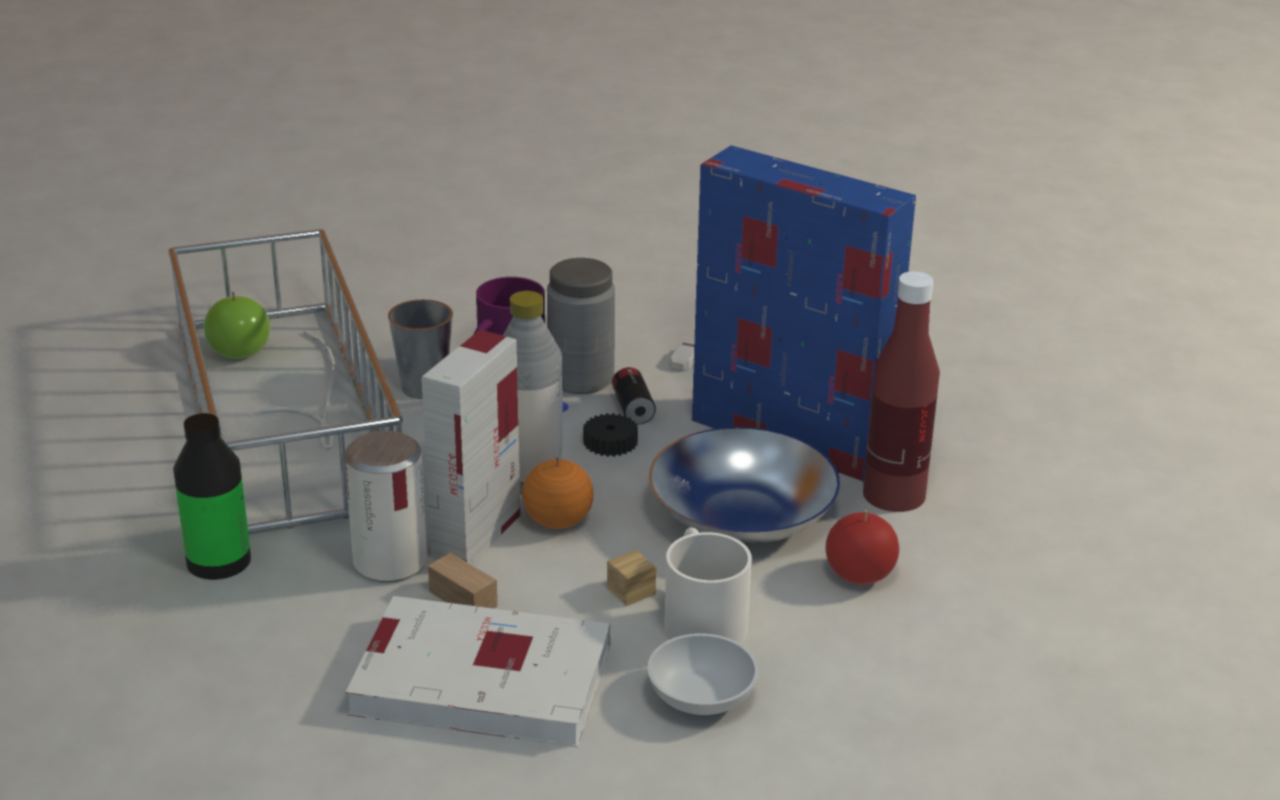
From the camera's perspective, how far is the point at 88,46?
9.077ft

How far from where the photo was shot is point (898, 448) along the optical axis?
5.573ft

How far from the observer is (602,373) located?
6.242ft

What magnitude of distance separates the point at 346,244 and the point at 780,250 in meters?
0.69

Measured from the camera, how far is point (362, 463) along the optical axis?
1570 mm

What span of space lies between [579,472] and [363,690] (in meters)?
0.32

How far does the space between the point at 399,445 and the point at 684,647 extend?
0.999ft

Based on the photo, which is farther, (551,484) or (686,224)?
(686,224)

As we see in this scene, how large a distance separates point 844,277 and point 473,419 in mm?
369

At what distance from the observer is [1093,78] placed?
2.71 metres

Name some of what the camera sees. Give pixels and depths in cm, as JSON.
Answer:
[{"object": "cup", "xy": [419, 340], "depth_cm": 185.4}, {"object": "box", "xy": [472, 445], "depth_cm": 159.7}]

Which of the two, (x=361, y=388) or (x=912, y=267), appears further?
(x=912, y=267)

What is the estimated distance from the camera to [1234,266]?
2188 millimetres

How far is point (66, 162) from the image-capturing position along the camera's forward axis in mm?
2399

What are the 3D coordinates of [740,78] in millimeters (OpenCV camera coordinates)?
(147, -470, 2691)

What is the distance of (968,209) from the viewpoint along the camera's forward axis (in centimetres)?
231.5

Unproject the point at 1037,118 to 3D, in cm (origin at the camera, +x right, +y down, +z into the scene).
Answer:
(55.7, -39.4, 257.6)

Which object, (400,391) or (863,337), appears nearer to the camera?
(863,337)
